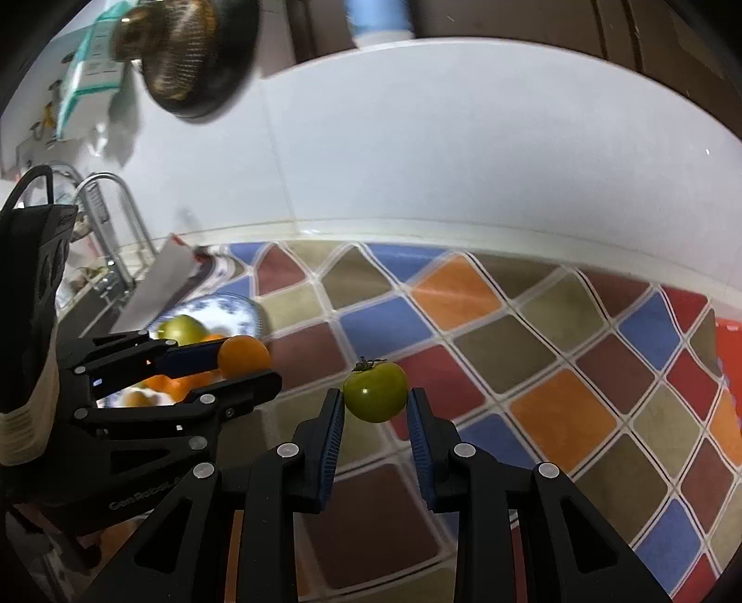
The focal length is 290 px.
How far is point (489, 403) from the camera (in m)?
0.18
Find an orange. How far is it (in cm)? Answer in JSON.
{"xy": [240, 356], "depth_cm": 15.0}
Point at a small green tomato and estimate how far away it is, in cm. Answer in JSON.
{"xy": [374, 392], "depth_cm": 11.5}
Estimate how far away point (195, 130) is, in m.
0.28
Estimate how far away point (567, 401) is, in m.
0.17
